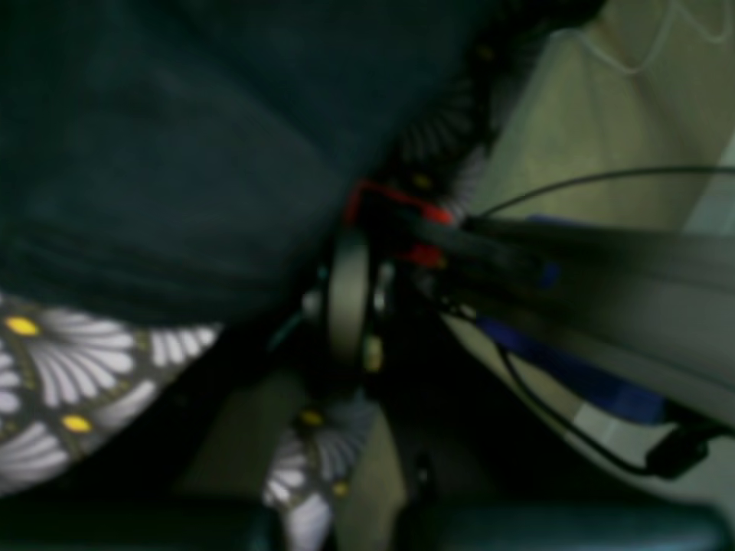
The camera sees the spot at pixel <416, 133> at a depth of 119 millimeters.
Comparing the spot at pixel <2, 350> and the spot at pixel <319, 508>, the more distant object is the spot at pixel <319, 508>.
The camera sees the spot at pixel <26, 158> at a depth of 73 millimeters.
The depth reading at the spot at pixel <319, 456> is 114 millimeters.
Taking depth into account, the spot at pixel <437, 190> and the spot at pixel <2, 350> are 113 millimeters apart.
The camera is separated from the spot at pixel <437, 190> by 124 millimeters.
